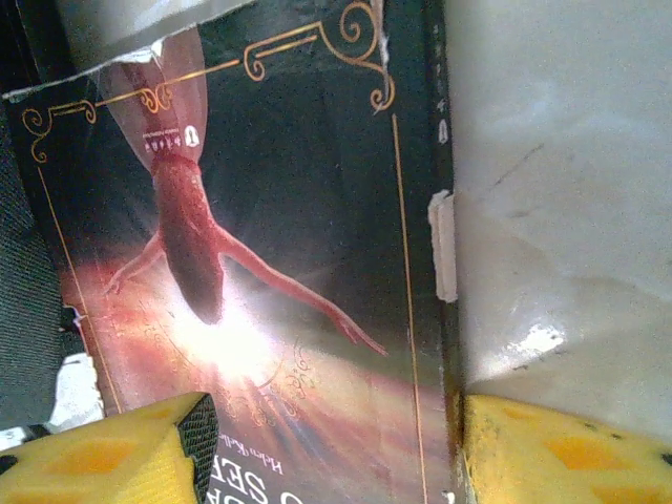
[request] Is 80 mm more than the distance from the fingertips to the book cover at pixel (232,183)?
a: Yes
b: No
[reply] a
